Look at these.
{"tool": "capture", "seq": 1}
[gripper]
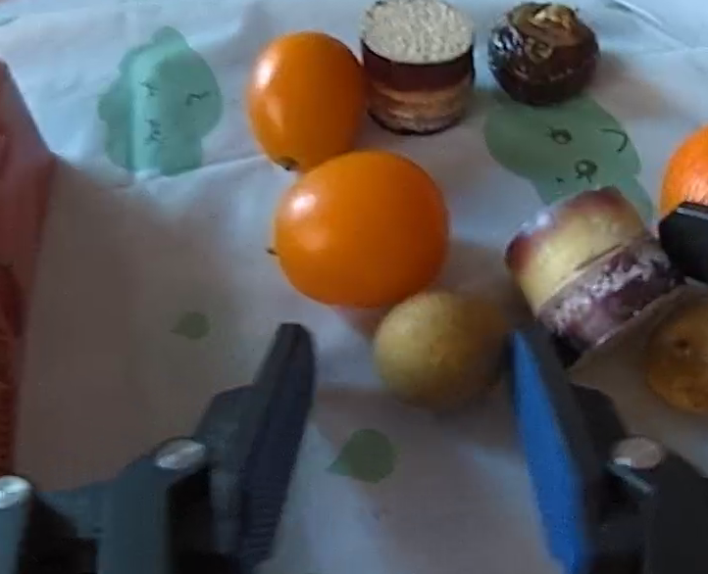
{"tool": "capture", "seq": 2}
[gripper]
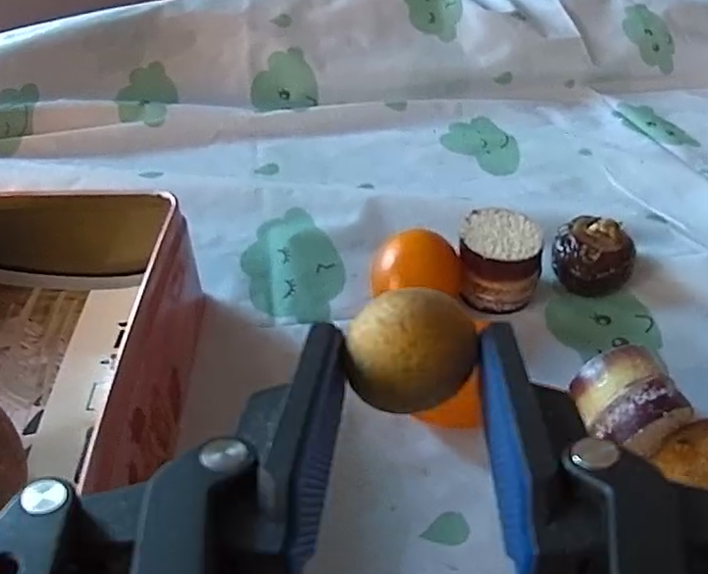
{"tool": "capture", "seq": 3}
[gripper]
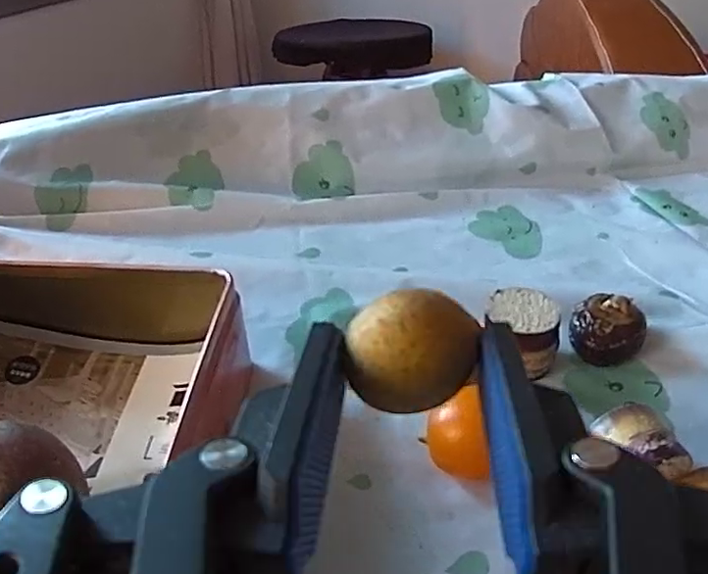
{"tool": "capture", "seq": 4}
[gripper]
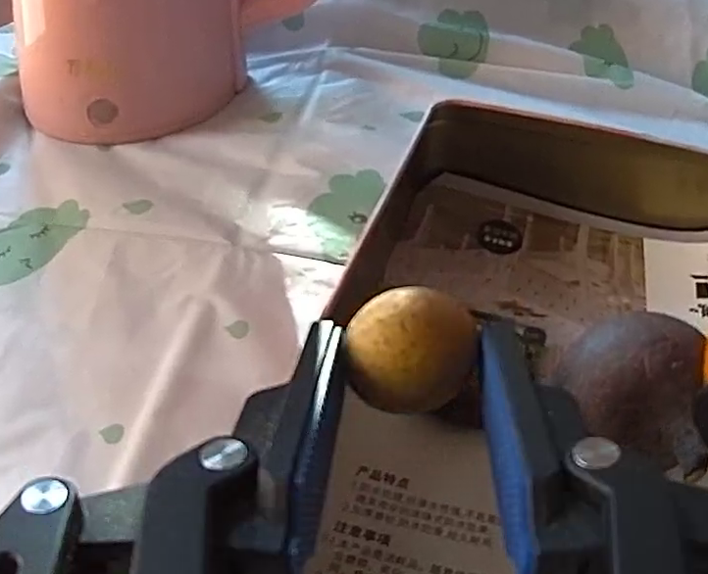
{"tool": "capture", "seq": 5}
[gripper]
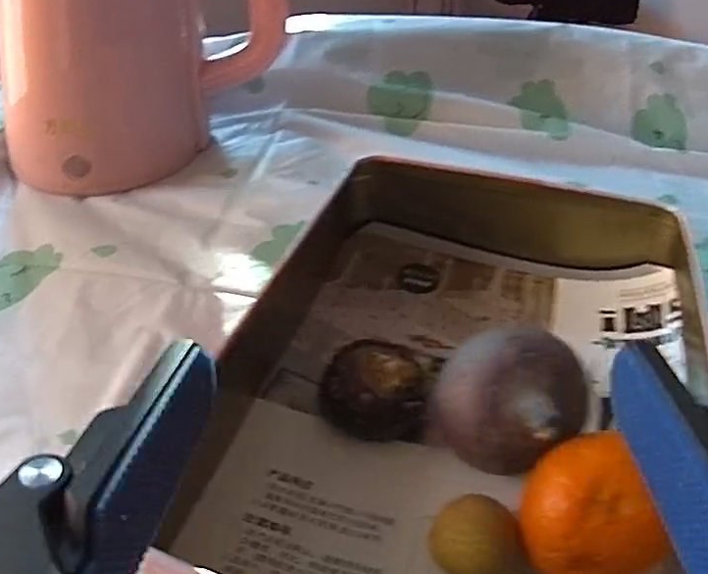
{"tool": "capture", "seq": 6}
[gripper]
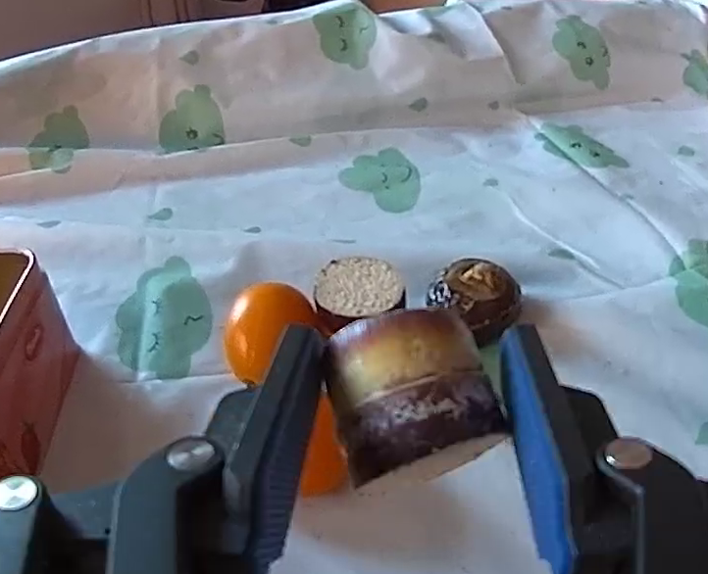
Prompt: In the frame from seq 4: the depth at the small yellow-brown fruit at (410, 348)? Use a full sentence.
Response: Relative to the camera, the small yellow-brown fruit at (410, 348) sits at a depth of 111 millimeters.

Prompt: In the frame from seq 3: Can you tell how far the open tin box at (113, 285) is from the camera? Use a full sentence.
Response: The open tin box at (113, 285) lies at roughly 255 millimeters from the camera.

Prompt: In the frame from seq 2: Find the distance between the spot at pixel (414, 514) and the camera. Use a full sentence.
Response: Measured from the camera, the spot at pixel (414, 514) is 166 millimeters away.

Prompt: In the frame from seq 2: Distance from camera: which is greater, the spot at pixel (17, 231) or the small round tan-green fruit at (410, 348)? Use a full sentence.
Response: Of the spot at pixel (17, 231) and the small round tan-green fruit at (410, 348), the one with the larger depth is the spot at pixel (17, 231).

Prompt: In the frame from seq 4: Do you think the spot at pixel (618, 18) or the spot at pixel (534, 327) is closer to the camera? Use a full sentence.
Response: Weighing the spot at pixel (618, 18) against the spot at pixel (534, 327) for camera distance, the nearer is the spot at pixel (534, 327).

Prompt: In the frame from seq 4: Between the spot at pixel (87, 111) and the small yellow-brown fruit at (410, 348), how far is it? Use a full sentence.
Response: The small yellow-brown fruit at (410, 348) and the spot at pixel (87, 111) sit about 247 millimeters from each other.

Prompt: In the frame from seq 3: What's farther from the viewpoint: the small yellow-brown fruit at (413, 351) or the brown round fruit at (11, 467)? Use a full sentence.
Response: For the small yellow-brown fruit at (413, 351) versus the brown round fruit at (11, 467), the deeper object is the brown round fruit.

